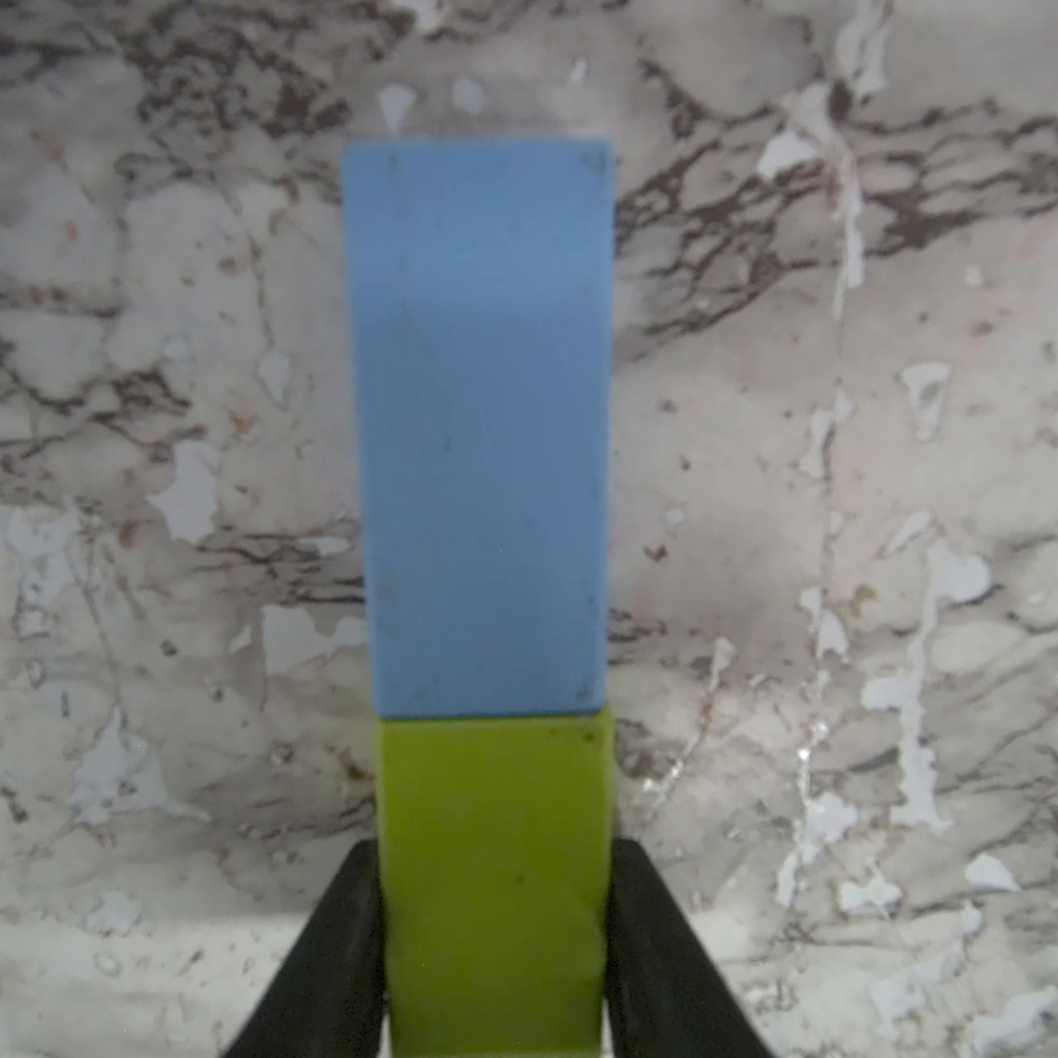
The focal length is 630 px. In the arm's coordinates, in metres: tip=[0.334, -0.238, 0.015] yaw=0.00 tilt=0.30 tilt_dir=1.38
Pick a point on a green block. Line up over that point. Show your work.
Green block: pixel (495, 861)
Going straight down, the gripper lands at: (488, 865)
Gap right in the image ≈ 0.000 m
Gap up in the image ≈ 0.011 m
Image right, in the arm's axes = (cos(yaw), sin(yaw)) = (cos(0.00), sin(0.00)) = (1.000, 0.000)
Image up, in the arm's axes = (-sin(yaw), cos(yaw)) = (0.000, 1.000)
Move = gap right × image right + gap up × image up = 0.000 × (1.000, 0.000) + 0.011 × (0.000, 1.000) = (0.000, 0.011) m
Target = tip + move = (0.334, -0.238) + (0.000, 0.011) = (0.334, -0.227) m
Distance to move = √(0.000² + 0.011²) = 0.011 m
Lined up already (within 0.02 m)? 0.011 < 0.02, so yes
